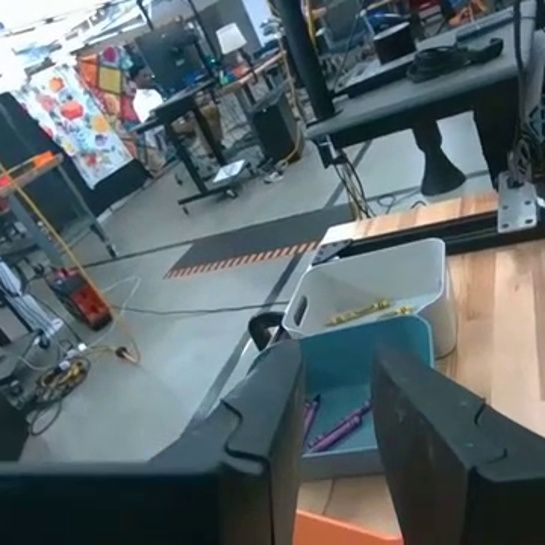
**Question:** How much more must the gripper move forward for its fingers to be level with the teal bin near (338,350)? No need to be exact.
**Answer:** 39 centimeters

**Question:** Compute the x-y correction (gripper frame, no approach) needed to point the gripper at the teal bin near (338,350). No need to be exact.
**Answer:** right 4 centimeters / down 21 centimeters

